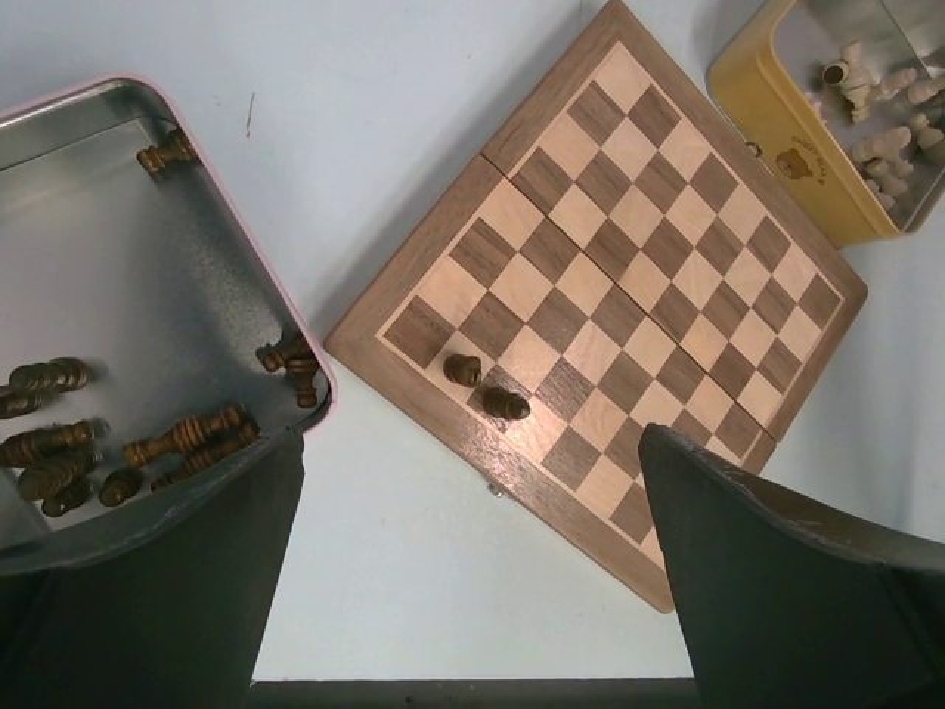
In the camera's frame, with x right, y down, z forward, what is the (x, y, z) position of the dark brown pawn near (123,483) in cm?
[-17.2, 6.1, 27.8]
